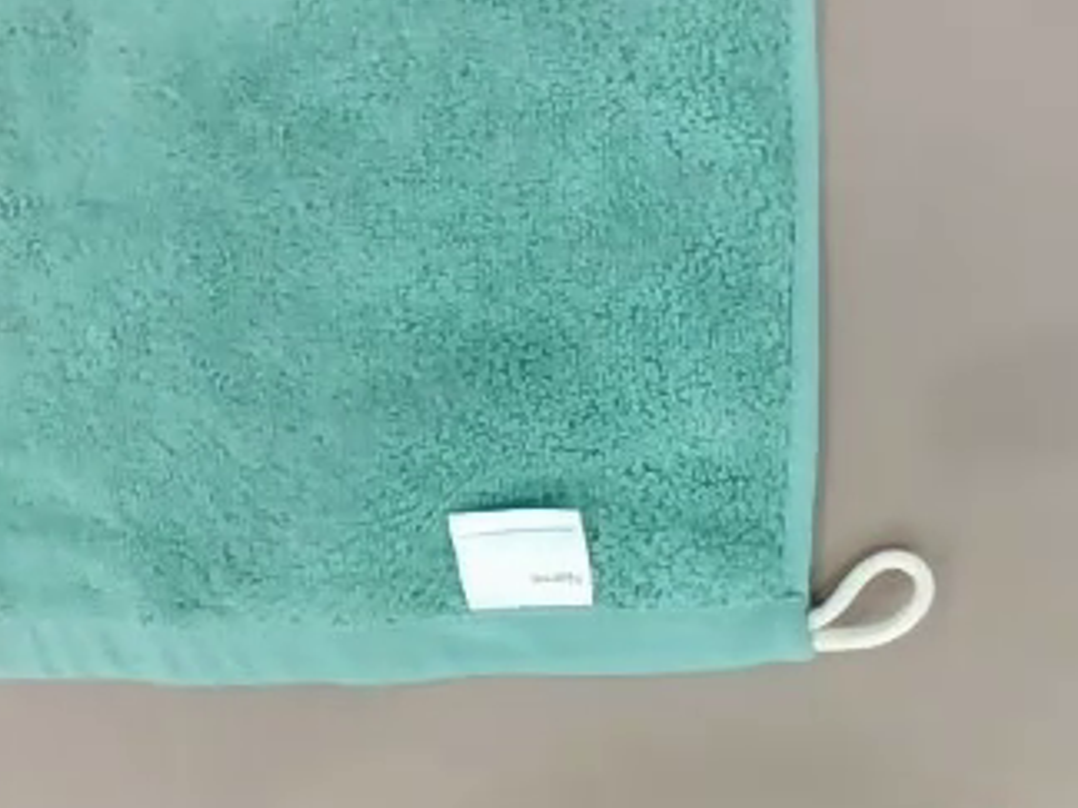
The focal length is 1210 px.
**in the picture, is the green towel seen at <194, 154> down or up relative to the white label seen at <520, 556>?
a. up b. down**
a

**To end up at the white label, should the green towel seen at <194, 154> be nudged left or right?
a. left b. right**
b

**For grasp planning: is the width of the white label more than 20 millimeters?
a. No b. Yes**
b

